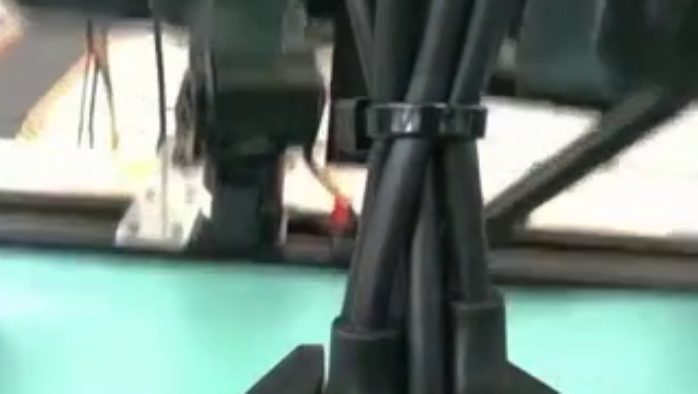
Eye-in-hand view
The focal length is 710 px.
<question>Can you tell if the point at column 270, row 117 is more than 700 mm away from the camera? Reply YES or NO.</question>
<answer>NO</answer>
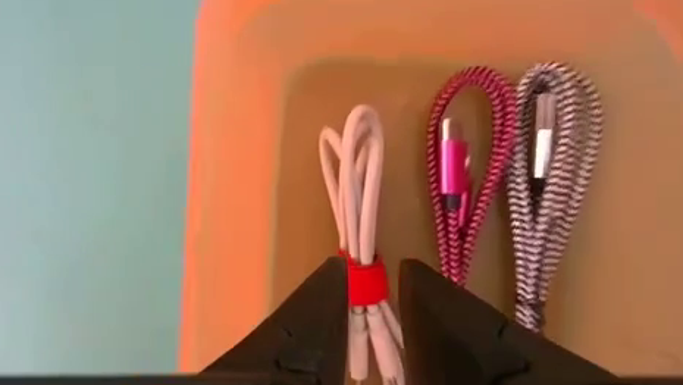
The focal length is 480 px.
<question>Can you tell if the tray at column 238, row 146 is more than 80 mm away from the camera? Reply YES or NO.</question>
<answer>YES</answer>
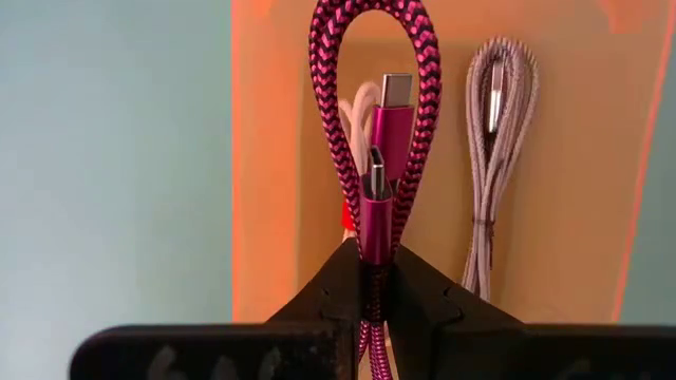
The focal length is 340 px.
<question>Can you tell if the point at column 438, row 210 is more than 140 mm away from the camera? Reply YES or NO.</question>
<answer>YES</answer>
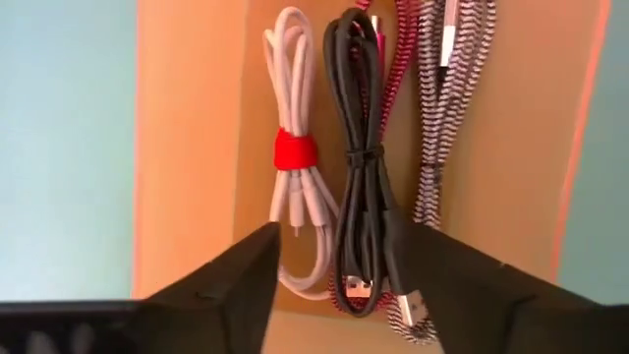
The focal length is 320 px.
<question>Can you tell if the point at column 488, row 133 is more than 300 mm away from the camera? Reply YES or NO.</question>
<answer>NO</answer>
